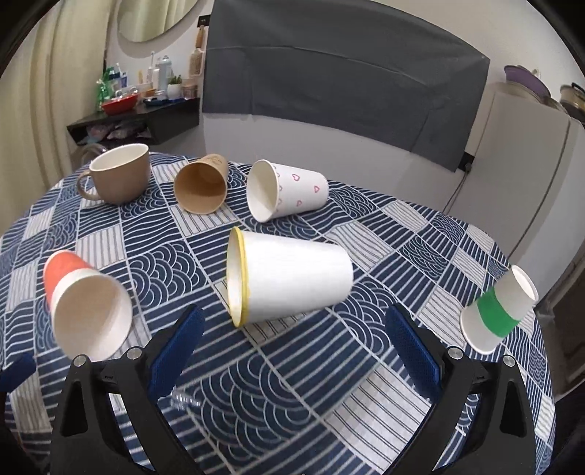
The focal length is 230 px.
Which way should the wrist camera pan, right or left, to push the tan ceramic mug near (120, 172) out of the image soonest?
right
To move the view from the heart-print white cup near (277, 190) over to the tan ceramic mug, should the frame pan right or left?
left
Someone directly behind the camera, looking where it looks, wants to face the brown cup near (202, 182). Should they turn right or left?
left
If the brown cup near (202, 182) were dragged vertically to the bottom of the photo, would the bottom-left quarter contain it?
yes
